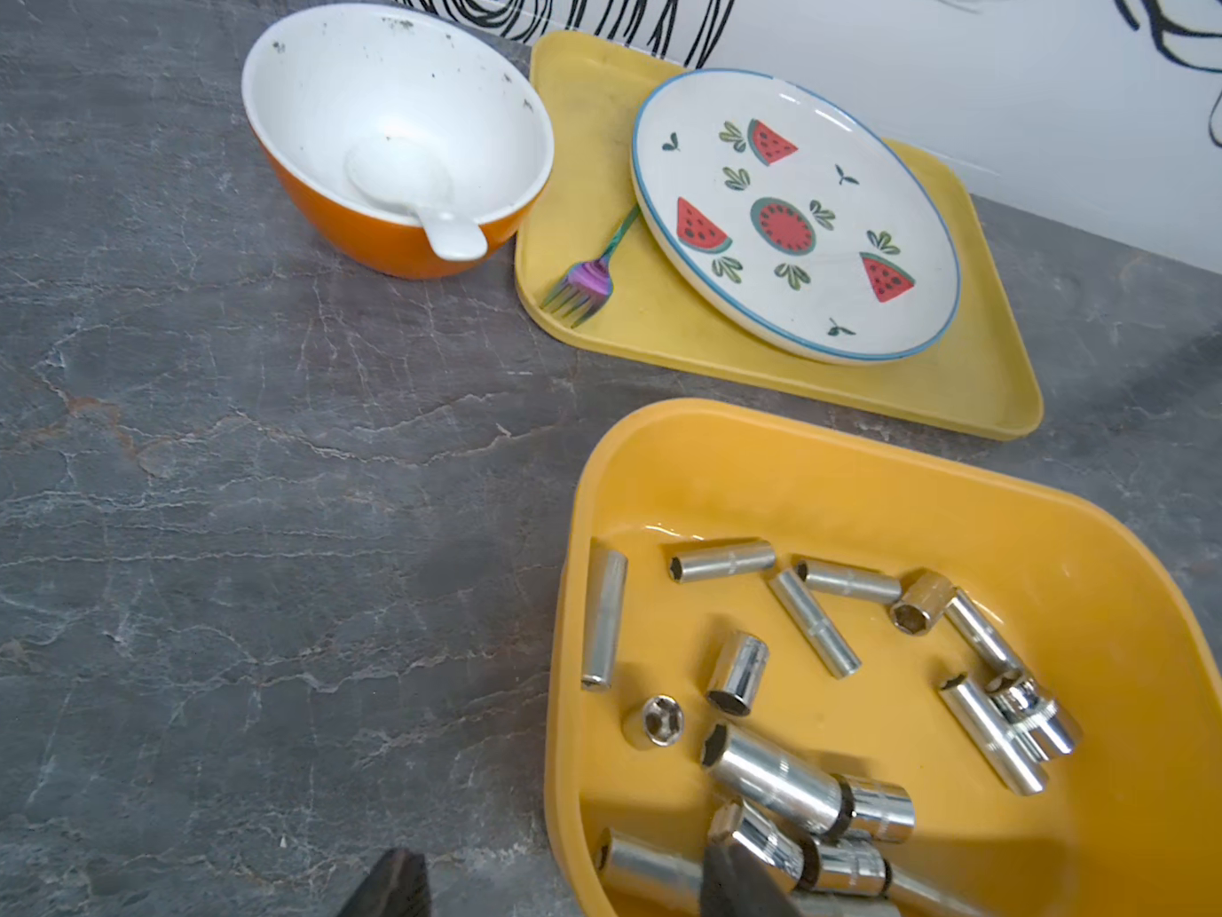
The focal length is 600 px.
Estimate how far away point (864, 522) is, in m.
0.249
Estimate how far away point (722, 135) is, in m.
0.361
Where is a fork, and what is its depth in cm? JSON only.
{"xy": [583, 292], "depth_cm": 28.5}
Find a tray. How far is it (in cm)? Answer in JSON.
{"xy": [1133, 876], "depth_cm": 22.2}
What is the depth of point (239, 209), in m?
0.263
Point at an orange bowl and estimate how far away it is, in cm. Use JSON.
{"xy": [352, 74], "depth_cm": 25.7}
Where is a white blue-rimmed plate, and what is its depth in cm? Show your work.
Pixel: (791, 214)
Opposite edges: (646, 102), (939, 336)
Apparent size = sqrt((939 - 646)**2 + (336 - 102)**2) = 375 px
Actual size ~ 20.4 cm
Depth = focal length * actual size / apparent size = 600 * 20.4 / 375 = 32.6 cm
